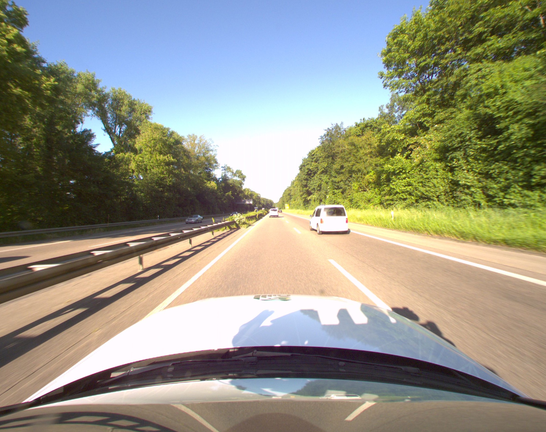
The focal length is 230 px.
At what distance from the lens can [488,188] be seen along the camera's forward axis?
1326 cm

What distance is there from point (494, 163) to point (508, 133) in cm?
174

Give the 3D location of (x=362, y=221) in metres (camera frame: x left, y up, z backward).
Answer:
(-8.51, -0.54, -21.61)

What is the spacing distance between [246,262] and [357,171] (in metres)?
32.4

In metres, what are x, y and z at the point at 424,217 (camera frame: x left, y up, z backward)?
(-9.24, -0.05, -13.90)

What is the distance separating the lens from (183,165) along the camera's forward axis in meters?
45.1

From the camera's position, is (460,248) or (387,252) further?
(460,248)

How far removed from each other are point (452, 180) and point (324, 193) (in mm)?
33024

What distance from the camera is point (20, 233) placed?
14663 millimetres

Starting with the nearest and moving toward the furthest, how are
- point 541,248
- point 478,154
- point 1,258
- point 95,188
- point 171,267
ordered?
point 171,267 → point 541,248 → point 1,258 → point 478,154 → point 95,188

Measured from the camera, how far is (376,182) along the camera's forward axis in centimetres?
3465

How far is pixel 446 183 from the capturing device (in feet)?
53.5

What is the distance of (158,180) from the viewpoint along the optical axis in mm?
35364

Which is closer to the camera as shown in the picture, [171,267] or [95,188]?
[171,267]

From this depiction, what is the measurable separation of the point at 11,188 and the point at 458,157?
31318mm

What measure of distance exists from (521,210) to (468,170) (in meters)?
5.42

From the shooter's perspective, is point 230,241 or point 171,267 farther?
point 230,241

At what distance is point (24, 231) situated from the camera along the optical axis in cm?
1483

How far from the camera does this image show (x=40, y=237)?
51.5 ft

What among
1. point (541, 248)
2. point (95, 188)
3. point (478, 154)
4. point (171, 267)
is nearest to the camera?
point (171, 267)

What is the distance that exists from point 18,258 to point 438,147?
26862mm

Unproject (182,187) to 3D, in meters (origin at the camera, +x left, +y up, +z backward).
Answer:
(16.91, 5.16, -41.59)

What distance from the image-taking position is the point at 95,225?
827 inches
